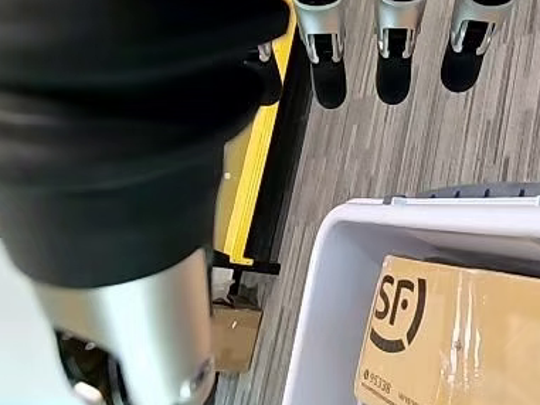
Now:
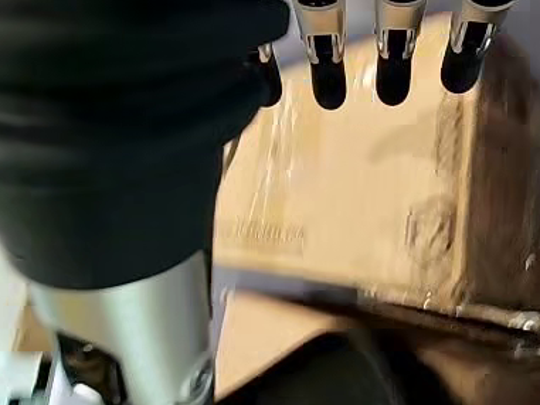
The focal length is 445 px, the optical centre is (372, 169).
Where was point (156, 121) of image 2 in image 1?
on the gripper
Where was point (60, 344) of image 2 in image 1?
on the gripper
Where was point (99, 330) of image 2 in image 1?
on the gripper
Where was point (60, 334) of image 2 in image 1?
on the gripper
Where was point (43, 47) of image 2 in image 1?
on the gripper
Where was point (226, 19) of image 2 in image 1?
on the gripper
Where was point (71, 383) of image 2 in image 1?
on the gripper
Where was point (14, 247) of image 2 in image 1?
on the gripper
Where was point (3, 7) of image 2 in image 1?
on the gripper
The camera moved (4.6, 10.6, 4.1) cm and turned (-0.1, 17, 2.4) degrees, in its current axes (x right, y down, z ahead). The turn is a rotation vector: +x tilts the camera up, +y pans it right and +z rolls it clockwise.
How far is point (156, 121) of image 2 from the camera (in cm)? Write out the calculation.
Same point in image 1: it moves with the camera, so can't triangulate
Estimated depth ≈ 5.3 cm
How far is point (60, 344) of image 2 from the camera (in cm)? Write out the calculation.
Same point in image 1: it moves with the camera, so can't triangulate
Estimated depth ≈ 6.6 cm
